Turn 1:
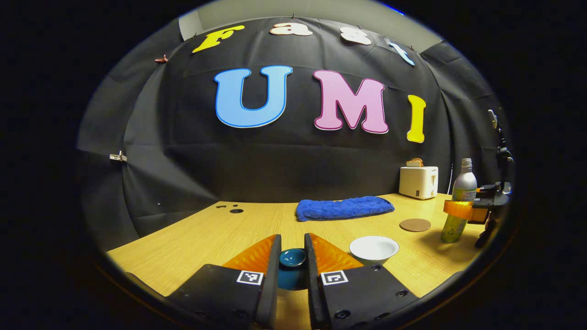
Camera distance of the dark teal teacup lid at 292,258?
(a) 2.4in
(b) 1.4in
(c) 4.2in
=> (c)
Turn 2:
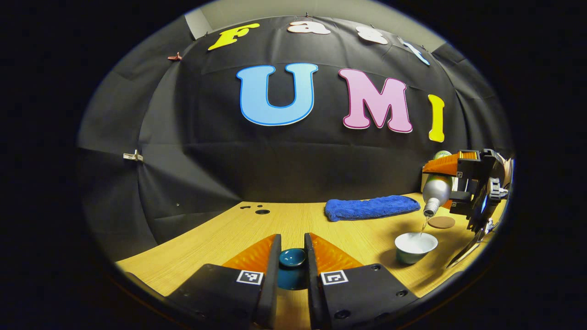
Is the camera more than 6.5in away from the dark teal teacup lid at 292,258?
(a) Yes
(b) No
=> (b)
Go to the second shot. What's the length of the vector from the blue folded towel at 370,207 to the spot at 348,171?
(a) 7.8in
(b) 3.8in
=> (a)
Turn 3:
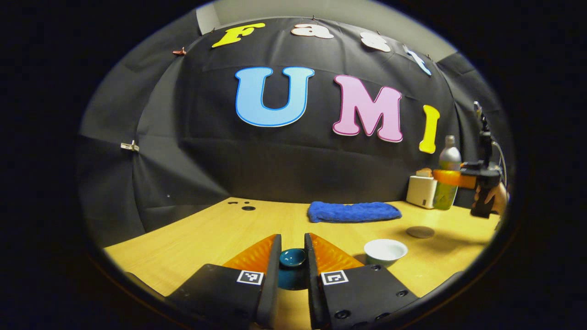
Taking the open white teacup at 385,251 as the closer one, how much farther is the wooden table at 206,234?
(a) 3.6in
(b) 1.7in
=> (a)
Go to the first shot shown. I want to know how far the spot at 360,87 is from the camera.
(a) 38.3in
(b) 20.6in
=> (b)
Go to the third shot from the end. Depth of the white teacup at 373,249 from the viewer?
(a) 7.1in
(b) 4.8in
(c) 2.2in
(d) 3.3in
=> (a)
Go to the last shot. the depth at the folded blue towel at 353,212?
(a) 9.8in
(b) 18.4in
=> (b)
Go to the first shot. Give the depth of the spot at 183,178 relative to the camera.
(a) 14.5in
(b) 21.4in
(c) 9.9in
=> (b)
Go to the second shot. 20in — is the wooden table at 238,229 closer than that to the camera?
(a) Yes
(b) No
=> (a)
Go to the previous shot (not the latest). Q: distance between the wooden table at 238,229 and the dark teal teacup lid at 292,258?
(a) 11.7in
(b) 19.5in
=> (a)
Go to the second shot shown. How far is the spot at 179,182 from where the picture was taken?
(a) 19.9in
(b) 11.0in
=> (a)
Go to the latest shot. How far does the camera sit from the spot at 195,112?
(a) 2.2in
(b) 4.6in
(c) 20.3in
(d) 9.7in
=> (c)
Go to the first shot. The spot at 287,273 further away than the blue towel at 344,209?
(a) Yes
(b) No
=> (b)
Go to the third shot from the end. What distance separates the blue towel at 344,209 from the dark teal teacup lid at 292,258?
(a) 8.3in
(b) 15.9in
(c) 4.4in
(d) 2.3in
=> (b)
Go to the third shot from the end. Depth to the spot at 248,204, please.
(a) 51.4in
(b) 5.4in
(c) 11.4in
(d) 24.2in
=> (d)
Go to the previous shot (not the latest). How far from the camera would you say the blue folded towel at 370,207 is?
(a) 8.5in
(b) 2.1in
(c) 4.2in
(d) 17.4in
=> (d)
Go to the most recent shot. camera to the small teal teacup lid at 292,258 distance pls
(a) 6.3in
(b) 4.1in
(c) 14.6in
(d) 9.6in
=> (b)
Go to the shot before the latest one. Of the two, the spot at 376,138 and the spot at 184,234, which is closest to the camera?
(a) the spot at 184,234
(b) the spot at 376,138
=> (a)
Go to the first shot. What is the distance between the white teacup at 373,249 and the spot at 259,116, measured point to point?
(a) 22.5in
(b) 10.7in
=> (a)
